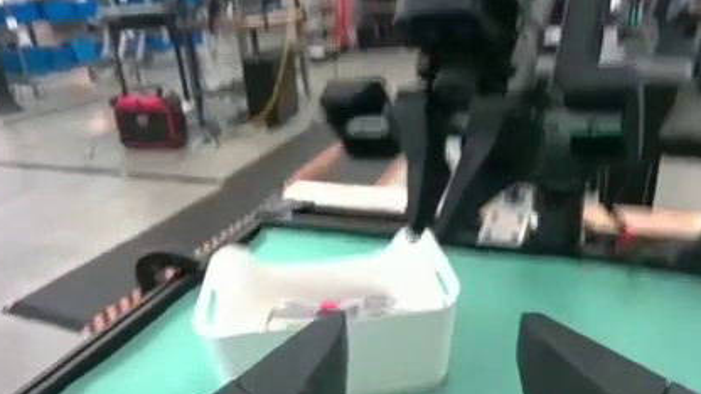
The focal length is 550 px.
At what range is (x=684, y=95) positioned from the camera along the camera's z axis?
982mm

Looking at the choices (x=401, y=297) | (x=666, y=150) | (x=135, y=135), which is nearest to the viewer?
(x=401, y=297)

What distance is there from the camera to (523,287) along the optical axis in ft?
1.77

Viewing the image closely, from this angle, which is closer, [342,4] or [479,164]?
[479,164]

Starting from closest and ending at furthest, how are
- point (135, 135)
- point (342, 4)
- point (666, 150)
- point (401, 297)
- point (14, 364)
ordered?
point (401, 297)
point (666, 150)
point (14, 364)
point (135, 135)
point (342, 4)

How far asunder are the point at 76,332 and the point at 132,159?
207.9cm

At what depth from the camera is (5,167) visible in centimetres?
385.4

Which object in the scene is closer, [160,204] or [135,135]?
[160,204]

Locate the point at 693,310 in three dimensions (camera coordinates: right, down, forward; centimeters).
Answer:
(32.0, 10.5, 47.9)

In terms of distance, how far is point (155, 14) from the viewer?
13.928 ft

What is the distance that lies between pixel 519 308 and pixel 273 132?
3.80 meters

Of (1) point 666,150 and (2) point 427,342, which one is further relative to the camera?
(1) point 666,150

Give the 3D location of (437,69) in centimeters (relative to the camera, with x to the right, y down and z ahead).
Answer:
(5.1, -7.3, 31.8)

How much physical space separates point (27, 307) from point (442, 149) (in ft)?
7.57

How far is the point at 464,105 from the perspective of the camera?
31.4 centimetres

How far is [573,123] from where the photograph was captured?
0.28 meters

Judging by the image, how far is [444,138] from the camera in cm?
32.6

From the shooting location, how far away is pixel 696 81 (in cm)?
100.4

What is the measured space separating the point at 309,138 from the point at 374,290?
139.91 inches

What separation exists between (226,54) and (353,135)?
506.0 cm

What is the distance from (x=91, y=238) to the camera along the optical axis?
272.4 cm

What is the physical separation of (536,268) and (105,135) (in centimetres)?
444.3

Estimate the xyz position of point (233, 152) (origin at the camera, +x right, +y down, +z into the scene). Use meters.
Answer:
(-0.791, -0.299, 3.817)
